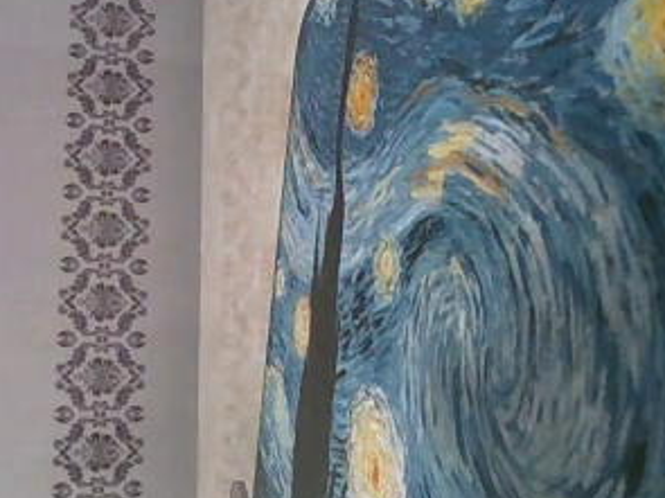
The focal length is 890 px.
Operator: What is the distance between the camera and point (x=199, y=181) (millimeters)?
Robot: Close to 752mm.
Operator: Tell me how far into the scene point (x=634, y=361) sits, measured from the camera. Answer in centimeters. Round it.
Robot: 8cm, roughly.
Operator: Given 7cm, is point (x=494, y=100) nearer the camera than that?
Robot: no
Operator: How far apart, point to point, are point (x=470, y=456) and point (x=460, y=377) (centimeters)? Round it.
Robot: The distance is about 1cm.
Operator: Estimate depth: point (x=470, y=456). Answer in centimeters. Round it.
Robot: About 10cm.
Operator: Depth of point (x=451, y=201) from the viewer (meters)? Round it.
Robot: It's roughly 0.11m from the lens.
